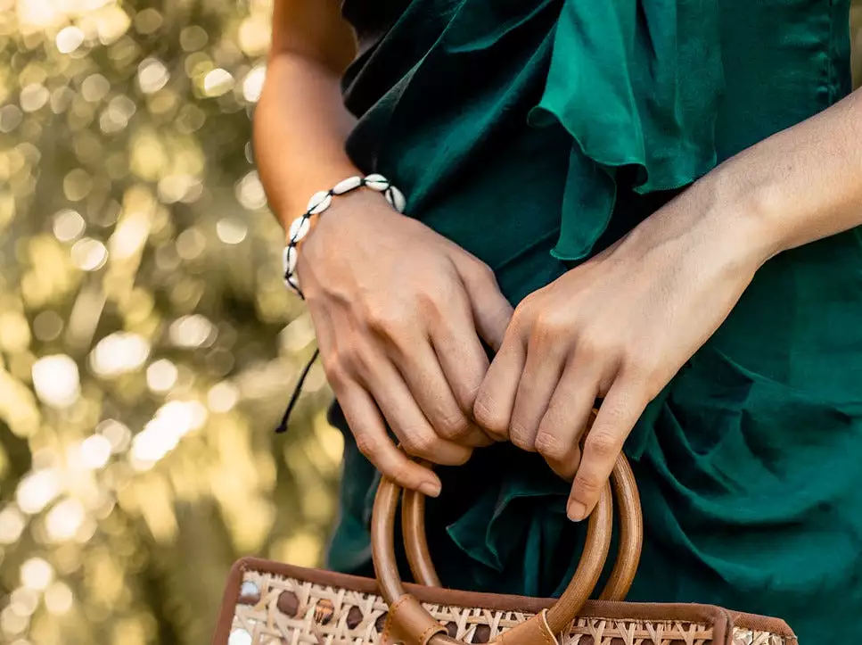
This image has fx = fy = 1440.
[INFO] the bag handle at pixel (622,556) len: 0.113 m.
[INFO] the bag handle at pixel (622,556) depth value: 0.674 m.
